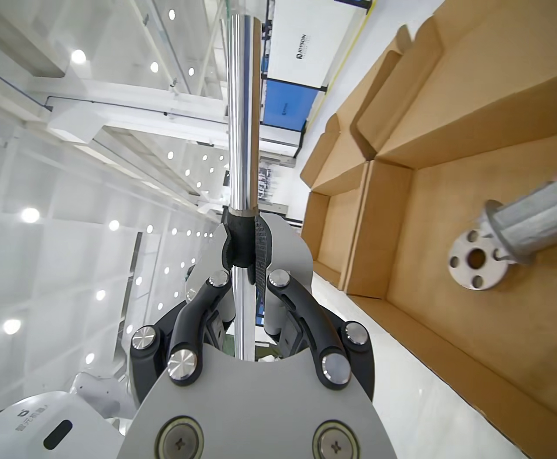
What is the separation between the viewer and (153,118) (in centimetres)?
310.8

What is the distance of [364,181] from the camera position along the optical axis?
12.71 inches

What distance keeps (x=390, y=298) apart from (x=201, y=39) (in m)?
6.854

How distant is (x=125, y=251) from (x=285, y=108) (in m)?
4.312

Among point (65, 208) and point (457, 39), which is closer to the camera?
point (457, 39)

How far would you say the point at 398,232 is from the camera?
31.4cm

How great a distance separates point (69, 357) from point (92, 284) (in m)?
1.195

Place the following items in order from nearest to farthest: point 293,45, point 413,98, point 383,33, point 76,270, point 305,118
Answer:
point 413,98 → point 383,33 → point 293,45 → point 76,270 → point 305,118

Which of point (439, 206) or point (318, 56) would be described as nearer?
point (439, 206)

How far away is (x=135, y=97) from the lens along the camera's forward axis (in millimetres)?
2924

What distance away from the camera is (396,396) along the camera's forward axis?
0.849 feet

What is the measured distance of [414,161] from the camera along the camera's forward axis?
273 millimetres

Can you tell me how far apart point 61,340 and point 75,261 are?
1.238m

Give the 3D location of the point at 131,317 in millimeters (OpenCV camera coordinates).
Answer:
(-2935, 1957, 4701)

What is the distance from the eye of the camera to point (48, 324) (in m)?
2.980

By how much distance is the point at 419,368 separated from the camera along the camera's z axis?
9.23 inches

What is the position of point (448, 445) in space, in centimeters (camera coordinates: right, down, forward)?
(18.2, 20.8, 17.5)

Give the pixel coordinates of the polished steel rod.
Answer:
(243, 108)
